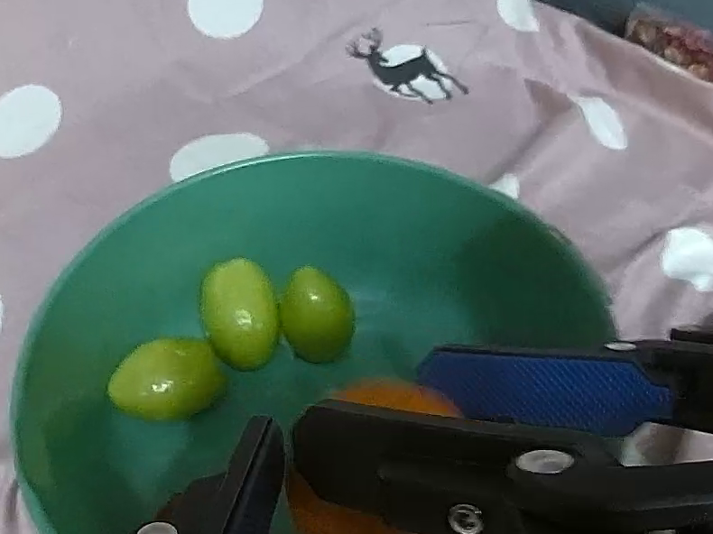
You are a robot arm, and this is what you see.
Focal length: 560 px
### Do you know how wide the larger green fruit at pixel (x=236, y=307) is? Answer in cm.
3.4

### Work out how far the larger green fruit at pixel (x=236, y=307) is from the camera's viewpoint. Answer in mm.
236

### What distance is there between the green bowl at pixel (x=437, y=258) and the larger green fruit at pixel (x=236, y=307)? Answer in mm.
93

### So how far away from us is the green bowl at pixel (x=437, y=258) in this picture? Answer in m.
0.254

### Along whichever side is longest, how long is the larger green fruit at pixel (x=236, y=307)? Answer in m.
0.050

